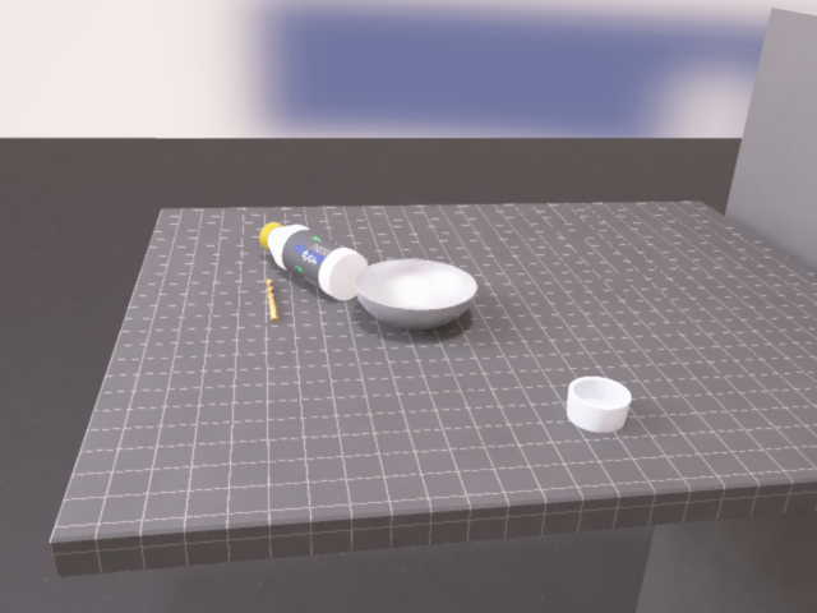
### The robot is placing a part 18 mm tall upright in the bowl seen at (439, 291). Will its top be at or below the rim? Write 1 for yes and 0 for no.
1

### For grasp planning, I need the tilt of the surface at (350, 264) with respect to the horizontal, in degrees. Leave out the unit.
90

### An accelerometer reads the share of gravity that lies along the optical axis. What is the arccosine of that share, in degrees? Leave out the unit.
64

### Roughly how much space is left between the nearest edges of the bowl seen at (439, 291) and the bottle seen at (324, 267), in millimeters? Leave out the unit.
14

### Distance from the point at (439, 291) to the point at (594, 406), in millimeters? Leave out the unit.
230

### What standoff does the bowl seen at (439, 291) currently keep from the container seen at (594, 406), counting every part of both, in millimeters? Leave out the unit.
128

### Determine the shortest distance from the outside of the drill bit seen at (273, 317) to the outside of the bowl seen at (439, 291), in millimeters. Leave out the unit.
74

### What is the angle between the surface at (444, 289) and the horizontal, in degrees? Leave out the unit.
46

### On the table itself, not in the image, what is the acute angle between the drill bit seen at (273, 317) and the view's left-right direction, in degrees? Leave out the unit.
78

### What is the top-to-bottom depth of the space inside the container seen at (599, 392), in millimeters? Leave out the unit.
17

